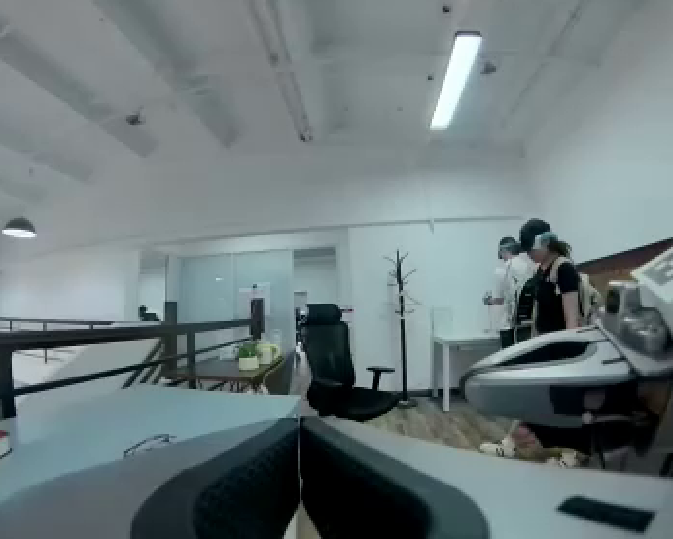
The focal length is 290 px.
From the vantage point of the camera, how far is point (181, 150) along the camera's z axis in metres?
4.41

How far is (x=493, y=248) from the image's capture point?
3.76m

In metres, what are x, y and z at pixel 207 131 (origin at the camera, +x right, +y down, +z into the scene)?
(-1.919, -2.133, 3.956)

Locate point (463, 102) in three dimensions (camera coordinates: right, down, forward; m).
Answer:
(1.633, -2.090, 3.325)

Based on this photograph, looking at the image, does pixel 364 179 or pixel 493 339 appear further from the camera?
pixel 364 179

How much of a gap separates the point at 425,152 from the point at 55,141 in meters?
5.67

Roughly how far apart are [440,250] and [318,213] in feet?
5.67

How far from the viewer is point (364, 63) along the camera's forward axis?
2.81 m

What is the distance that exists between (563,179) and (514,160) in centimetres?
106.9

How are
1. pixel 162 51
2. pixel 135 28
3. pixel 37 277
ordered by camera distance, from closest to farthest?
pixel 135 28
pixel 162 51
pixel 37 277

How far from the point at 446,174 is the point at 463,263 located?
4.215 ft

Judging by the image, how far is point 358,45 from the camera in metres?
2.57

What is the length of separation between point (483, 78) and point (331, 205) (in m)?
2.46

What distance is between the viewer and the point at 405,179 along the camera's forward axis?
4.02m

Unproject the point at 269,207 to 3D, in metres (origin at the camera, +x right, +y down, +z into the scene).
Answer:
(-0.963, -0.914, 4.121)

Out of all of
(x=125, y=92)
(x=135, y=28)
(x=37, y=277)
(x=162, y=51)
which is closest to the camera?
(x=135, y=28)

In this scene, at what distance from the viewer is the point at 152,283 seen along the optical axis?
5163mm

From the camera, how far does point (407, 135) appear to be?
4.14 m

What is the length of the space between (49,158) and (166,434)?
5.45 meters

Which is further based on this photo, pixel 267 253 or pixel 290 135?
pixel 267 253

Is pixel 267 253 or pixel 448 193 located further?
pixel 267 253

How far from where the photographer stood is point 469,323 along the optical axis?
3608 millimetres

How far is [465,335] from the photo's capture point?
3.39 m
